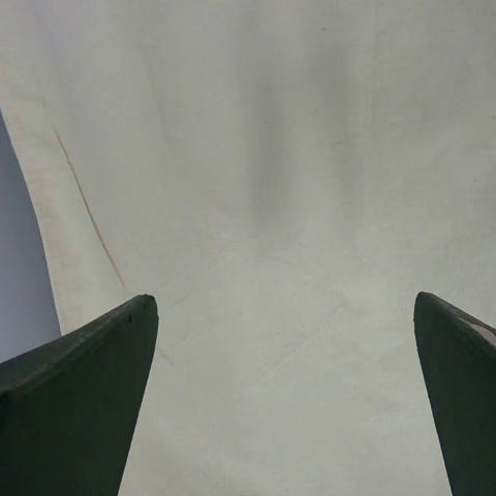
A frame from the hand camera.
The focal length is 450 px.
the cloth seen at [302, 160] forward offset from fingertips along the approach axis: 10.1 centimeters
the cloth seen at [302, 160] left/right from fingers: right 0.9 centimeters
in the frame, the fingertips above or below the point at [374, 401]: above
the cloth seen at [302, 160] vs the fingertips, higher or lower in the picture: higher
